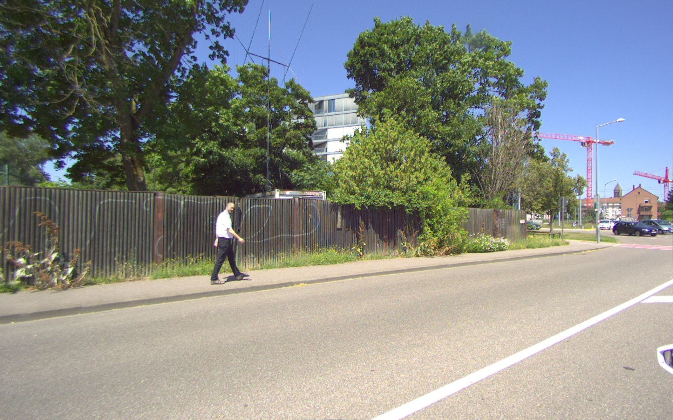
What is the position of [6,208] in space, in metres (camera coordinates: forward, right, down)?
(7.08, -6.82, -0.08)

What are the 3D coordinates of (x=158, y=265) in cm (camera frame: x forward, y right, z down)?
(863, -452, 128)

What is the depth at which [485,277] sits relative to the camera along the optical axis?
9011 millimetres

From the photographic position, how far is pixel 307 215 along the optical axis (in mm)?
11367

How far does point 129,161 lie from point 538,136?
26.2m

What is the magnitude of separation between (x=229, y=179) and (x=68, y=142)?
14434 millimetres

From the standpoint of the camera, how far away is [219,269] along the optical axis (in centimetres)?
798

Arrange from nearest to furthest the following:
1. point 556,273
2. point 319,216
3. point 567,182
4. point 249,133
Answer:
point 556,273, point 319,216, point 249,133, point 567,182

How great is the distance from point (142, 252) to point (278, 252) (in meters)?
3.68

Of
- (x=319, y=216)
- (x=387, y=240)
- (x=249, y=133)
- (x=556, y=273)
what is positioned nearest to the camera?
(x=556, y=273)

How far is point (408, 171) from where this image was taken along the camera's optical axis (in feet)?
63.3

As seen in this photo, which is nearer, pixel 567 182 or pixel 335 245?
pixel 335 245

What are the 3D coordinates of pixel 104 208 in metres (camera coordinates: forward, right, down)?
(8.06, -5.47, -0.09)

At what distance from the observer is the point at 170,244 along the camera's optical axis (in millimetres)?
8904

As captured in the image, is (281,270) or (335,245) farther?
(335,245)

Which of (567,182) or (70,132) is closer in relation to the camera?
(70,132)

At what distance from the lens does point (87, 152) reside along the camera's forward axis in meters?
18.5

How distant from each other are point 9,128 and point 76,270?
904cm

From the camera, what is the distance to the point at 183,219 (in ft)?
29.7

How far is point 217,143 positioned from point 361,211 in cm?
1943

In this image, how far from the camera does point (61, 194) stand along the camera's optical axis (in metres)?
7.60

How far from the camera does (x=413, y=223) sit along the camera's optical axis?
14.6 m

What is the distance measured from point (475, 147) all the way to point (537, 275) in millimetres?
13272
